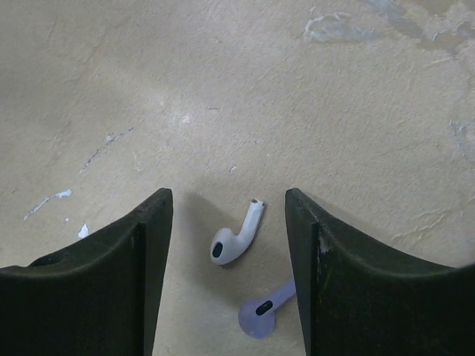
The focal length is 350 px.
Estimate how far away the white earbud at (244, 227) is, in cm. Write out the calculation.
True size ≈ 3.4 cm
Opposite edges: (211, 260), (263, 209)
Size in the image = √((263 - 211)² + (260 - 209)²) = 73 px
Distance = focal length · true size / size in the image = 350 · 3.4 / 73 = 16.3 cm
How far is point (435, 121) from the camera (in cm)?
14.5
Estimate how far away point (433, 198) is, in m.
0.144
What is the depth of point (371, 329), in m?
0.063
